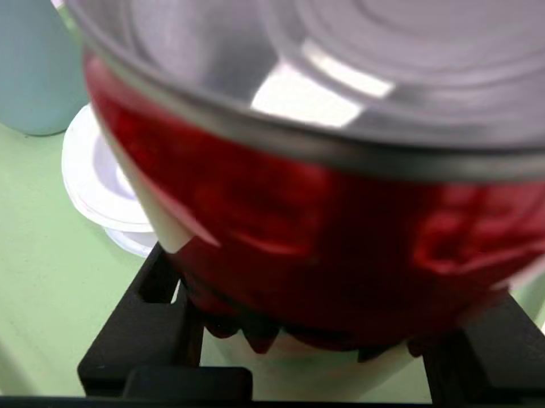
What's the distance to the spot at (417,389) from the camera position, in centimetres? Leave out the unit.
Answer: 14.4
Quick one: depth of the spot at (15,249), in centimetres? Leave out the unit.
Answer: 19.9
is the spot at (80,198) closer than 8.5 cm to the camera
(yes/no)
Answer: No.
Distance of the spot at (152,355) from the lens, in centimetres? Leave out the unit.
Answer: 7.2
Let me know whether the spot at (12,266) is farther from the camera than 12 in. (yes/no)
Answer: No.
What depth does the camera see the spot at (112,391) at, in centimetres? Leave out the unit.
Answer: 6.8
